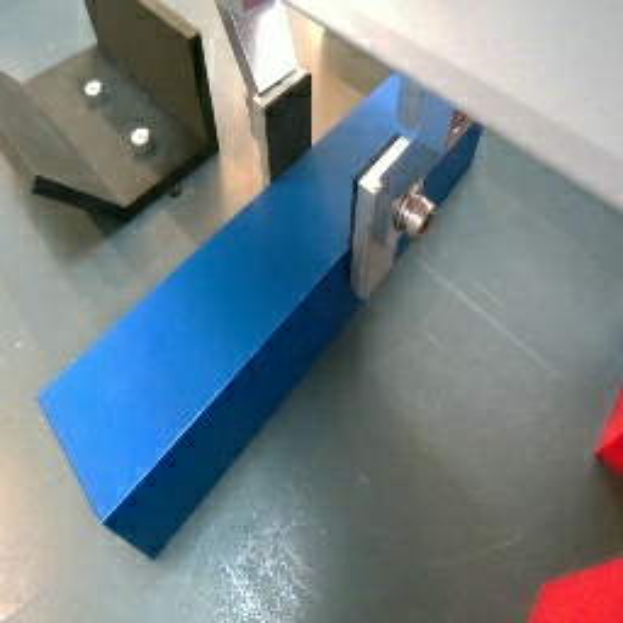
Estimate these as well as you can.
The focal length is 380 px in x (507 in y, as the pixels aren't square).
Prompt: Who's closer to the camera, the spot at pixel <147, 522> or the spot at pixel <212, 64>?
Response: Pretty sure it's the spot at pixel <147, 522>.

Prompt: Does the spot at pixel <546, 337> sit beyond the 6.5 cm mark from the camera?
Response: yes

Prompt: What distance separates the spot at pixel <470, 137> from the camera?
Response: I'd estimate 18.8 cm.

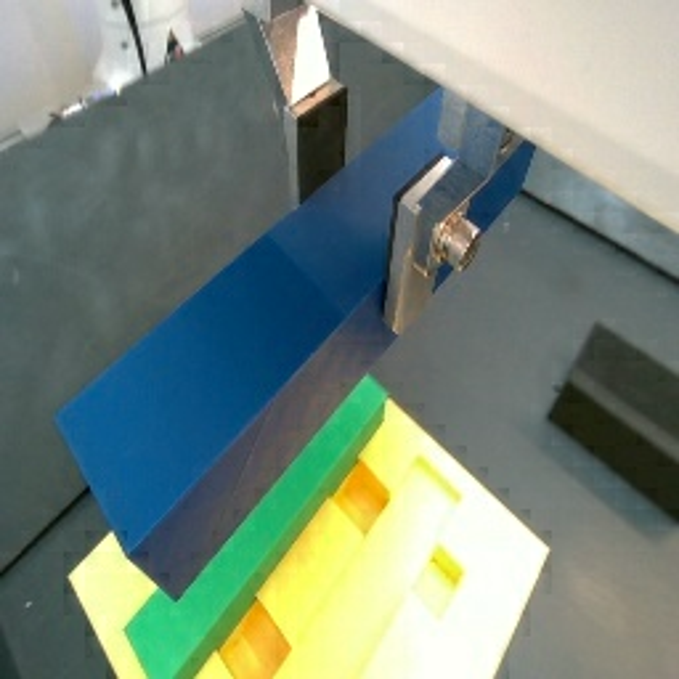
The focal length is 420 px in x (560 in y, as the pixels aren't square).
Prompt: Who's closer to the camera, the spot at pixel <49, 518> or the spot at pixel <677, 261>?
Response: Pretty sure it's the spot at pixel <49, 518>.

Prompt: Does the spot at pixel <271, 425> sit beyond the 6 cm mark from the camera?
Response: yes

Prompt: What distance separates the spot at pixel <624, 303> from the camera?
Response: I'd estimate 46.4 cm.

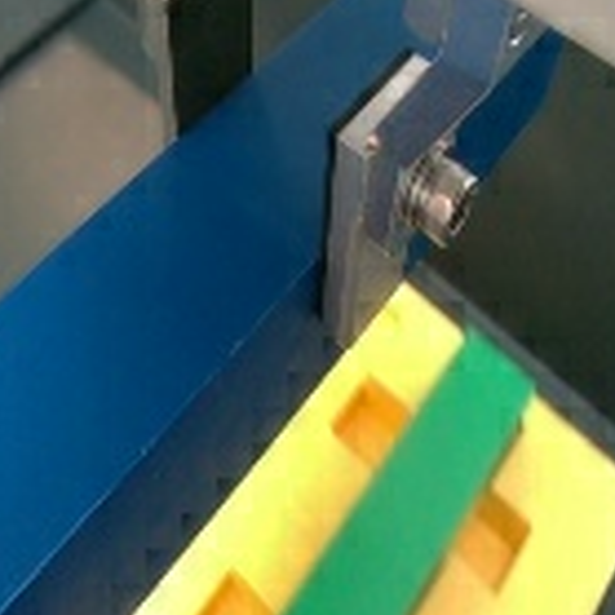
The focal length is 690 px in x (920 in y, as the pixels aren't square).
Prompt: Who's closer to the camera, the spot at pixel <126, 28> or the spot at pixel <210, 373>?
Response: Pretty sure it's the spot at pixel <210, 373>.

Prompt: Does the spot at pixel <581, 493> sit beyond the 82 cm mark from the camera?
Response: no

Prompt: What distance separates the spot at pixel <174, 515> from the camera?
Response: I'd estimate 13.4 cm.

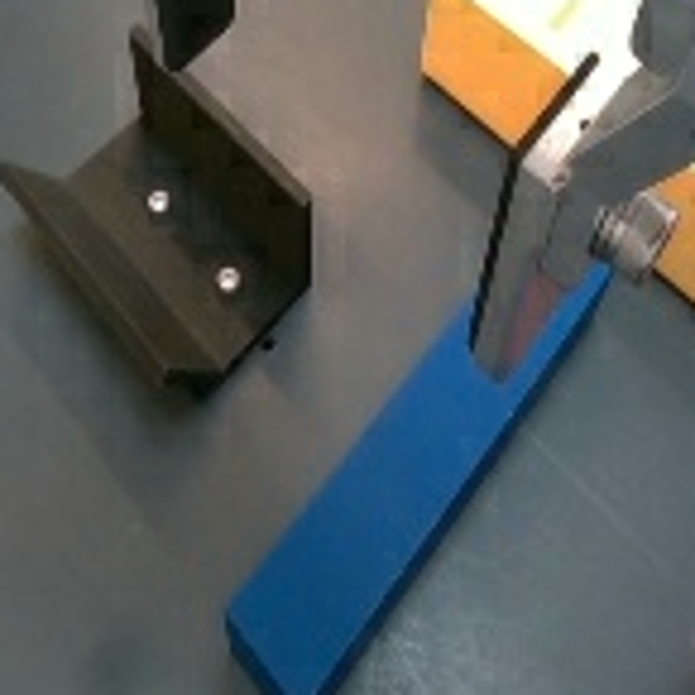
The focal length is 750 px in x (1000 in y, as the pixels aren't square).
Prompt: Who's closer to the camera, the spot at pixel <457, 237> or the spot at pixel <208, 7>?
Response: Pretty sure it's the spot at pixel <208, 7>.

Prompt: Does the spot at pixel <227, 644> sit beyond the 50 cm mark from the camera?
Response: no

Prompt: What distance separates the spot at pixel <289, 496> from the camera?
Response: I'd estimate 31.1 cm.

